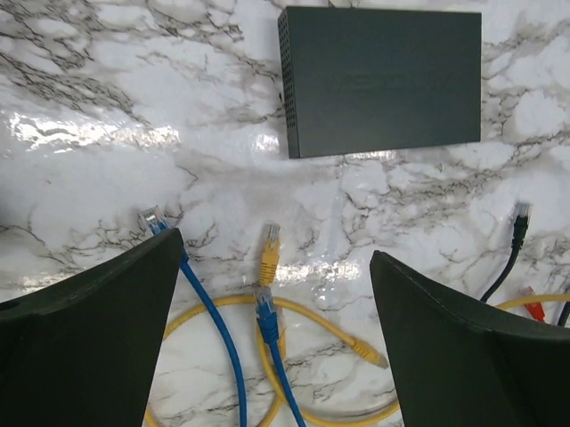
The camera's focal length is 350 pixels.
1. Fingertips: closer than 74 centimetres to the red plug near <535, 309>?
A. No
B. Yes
B.
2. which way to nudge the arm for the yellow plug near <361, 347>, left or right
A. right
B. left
A.
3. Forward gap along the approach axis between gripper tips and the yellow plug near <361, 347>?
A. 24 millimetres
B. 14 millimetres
A.
